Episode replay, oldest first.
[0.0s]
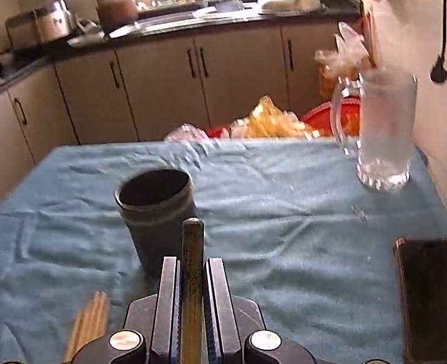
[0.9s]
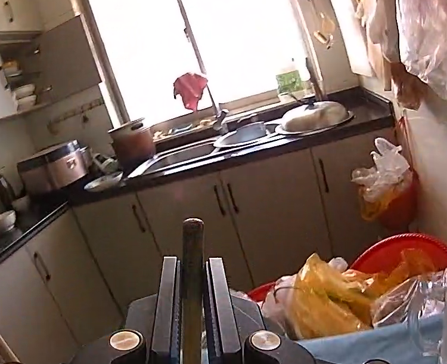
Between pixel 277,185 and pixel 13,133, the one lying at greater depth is pixel 13,133.
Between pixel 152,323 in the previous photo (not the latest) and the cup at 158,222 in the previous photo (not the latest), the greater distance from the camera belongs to the cup at 158,222 in the previous photo (not the latest).
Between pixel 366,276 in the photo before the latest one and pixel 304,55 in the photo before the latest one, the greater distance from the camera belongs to pixel 304,55 in the photo before the latest one.
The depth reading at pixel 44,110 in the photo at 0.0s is 156.6 cm.
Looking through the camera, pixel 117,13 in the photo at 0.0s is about 176.3 cm away.
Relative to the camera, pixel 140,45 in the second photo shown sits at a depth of 196.3 cm.
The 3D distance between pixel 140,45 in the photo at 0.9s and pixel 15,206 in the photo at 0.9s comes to 112.4 cm.
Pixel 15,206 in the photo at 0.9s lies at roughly 160.2 cm from the camera.
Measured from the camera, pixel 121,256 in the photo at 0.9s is 165.5 cm away.
